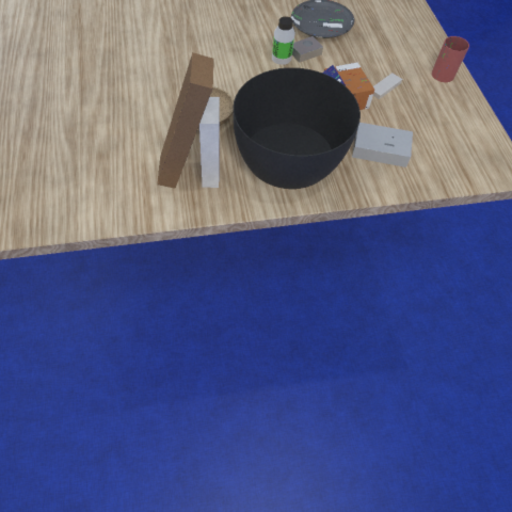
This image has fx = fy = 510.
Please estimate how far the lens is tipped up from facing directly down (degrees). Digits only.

32

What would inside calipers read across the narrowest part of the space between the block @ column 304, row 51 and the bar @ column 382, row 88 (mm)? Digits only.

153

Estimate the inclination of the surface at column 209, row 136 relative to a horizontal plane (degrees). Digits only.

90

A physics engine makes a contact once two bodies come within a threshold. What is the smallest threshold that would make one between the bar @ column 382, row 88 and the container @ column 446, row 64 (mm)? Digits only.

76

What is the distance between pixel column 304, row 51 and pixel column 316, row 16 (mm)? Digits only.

165

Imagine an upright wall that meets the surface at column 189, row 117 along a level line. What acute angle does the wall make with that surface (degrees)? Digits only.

0

